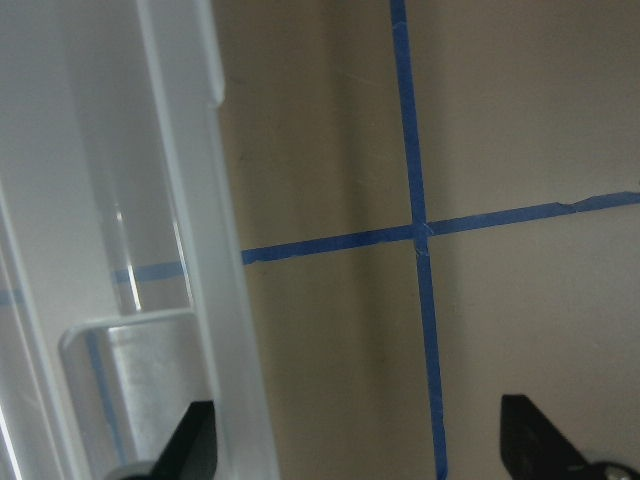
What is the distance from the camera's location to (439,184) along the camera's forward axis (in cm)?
32.0

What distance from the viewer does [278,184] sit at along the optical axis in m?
0.31

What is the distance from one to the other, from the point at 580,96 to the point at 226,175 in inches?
9.73

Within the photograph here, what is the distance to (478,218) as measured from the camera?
32.7 centimetres

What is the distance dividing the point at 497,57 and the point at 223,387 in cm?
29.4

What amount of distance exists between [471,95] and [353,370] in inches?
8.21

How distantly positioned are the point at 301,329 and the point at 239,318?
0.04m

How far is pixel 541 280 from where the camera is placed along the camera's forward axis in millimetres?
340

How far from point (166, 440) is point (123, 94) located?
239mm

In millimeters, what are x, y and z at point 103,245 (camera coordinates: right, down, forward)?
(-143, 4, 304)

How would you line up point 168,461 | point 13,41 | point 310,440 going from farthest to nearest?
point 310,440, point 13,41, point 168,461

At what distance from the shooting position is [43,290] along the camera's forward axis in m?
0.30

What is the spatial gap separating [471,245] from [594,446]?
0.661 feet

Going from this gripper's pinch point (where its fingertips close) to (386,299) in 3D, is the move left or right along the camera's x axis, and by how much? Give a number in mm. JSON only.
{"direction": "right", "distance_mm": 34}

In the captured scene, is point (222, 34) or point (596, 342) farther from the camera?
point (596, 342)

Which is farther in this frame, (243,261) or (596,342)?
(596,342)

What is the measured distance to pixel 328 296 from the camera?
12.85 inches

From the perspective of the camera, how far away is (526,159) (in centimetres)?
32.3

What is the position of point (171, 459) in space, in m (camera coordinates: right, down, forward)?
(-0.036, 0.053, 0.111)

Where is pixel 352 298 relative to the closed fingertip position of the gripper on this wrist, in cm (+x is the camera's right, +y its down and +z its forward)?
(1.0, -1.6, 16.8)

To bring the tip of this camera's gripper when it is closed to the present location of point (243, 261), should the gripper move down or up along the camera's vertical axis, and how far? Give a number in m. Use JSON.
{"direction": "up", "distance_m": 0.043}

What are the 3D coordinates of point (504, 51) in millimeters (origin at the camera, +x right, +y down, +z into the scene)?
(121, -125, 308)

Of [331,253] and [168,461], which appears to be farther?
[331,253]

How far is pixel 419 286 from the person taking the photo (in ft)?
1.09

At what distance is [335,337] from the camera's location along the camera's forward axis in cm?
33.3

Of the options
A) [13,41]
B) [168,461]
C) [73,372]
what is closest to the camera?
[168,461]

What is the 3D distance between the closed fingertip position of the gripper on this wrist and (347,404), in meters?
0.19
